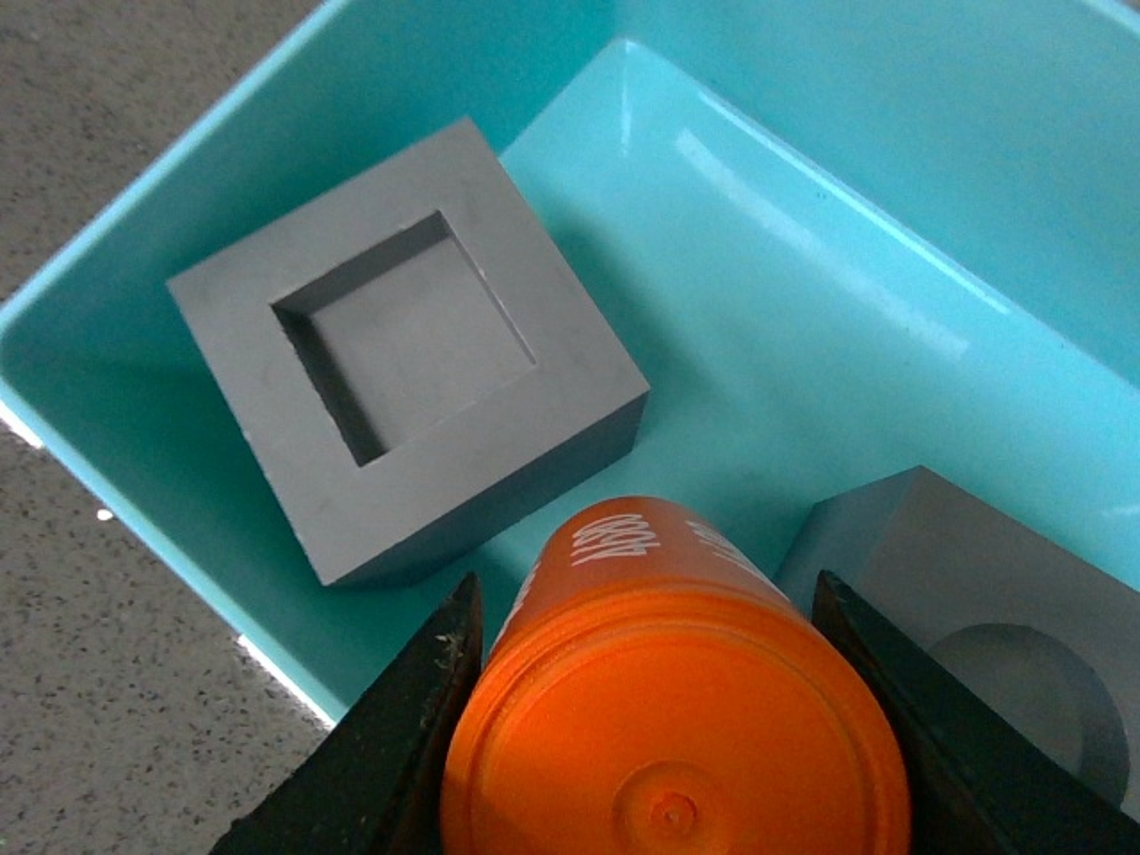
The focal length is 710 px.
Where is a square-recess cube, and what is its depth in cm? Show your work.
Location: (424, 378)
Edge pixels: (255, 450), (573, 274)
Size in pixels = sqrt((573 - 255)**2 + (450 - 274)**2) = 363 px
Physical size ~ 8.9 cm
Distance from the camera = focal length * physical size / size in pixels = 710 * 8.9 / 363 = 17.4 cm
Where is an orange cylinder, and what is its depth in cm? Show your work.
Location: (659, 711)
Edge pixels: (483, 675), (857, 675)
Size in pixels = 857 - 483 = 374 px
Physical size ~ 3.8 cm
Distance from the camera = focal length * physical size / size in pixels = 710 * 3.8 / 374 = 7.2 cm
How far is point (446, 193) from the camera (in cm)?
18.6
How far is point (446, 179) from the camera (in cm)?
18.7
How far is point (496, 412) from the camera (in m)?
0.172
